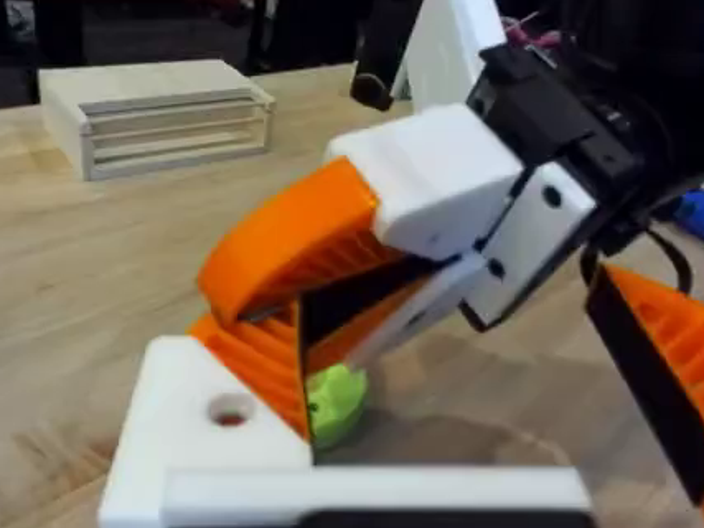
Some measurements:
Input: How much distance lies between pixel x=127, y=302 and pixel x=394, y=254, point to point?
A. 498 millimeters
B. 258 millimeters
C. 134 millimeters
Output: B. 258 millimeters
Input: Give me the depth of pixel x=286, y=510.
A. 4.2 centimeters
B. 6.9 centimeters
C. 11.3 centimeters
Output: C. 11.3 centimeters
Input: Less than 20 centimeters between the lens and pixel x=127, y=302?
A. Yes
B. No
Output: B. No
